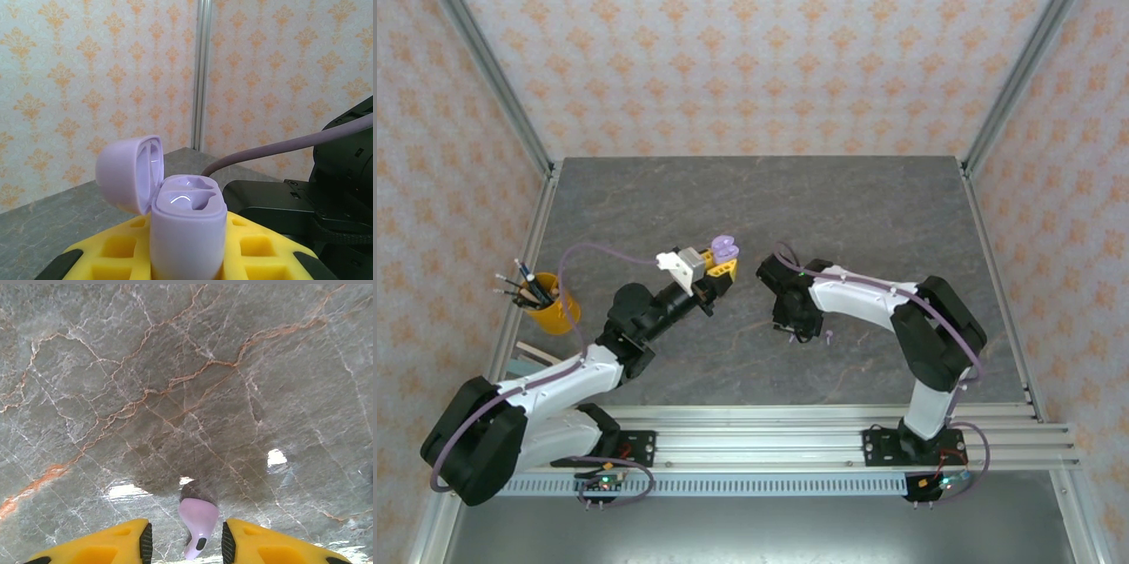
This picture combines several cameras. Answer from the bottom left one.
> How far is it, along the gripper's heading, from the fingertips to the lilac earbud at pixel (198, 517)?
Roughly 0.007 meters ahead of the tips.
